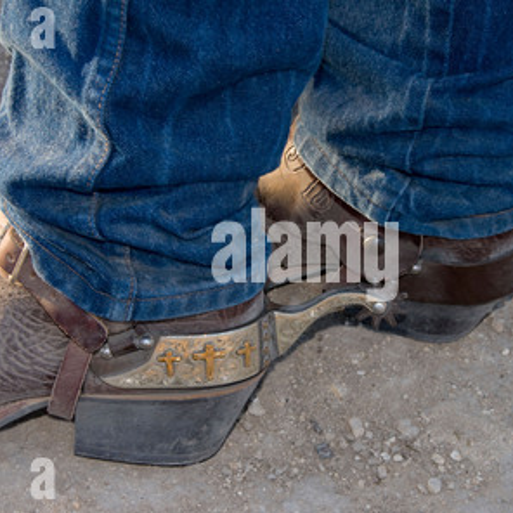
Could you tell me how far apart point [233, 151] and the spur strap located at [58, 312] really are in cm? -> Roughly 10.7 centimeters
Can you tell how far the spur strap located at [58, 312] is from the camera in cm? -> Roughly 51.5 centimeters
Quick one: point [162, 194] nearer the lens than point [434, 364]? -> Yep
Tell me how far into the scene point [233, 151] sits, measured from the camera. (in cm) -> Roughly 48.2 centimeters
Length of the straight line joining point [434, 364] and point [286, 413] in cm? -> Roughly 8.7 centimeters
What's the camera's distance to point [286, 413] in cm? -> Roughly 60.0 centimeters
